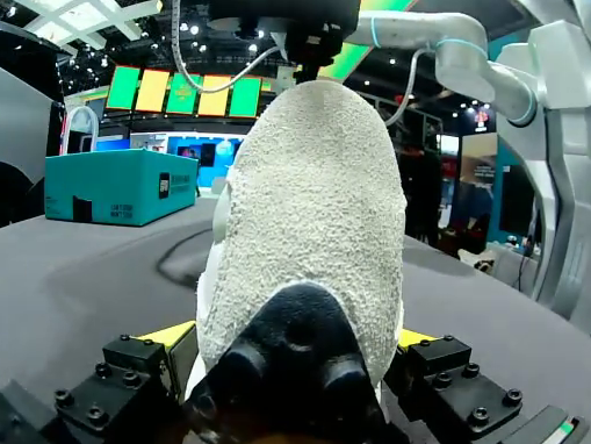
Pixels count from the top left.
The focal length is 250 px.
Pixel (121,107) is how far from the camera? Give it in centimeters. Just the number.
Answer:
424
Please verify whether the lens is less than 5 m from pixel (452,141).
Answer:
Yes
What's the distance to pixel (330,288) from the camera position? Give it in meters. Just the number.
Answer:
0.06
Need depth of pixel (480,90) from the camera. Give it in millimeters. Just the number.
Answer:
356
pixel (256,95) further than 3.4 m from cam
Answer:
Yes
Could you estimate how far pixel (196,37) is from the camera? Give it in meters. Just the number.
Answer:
4.33
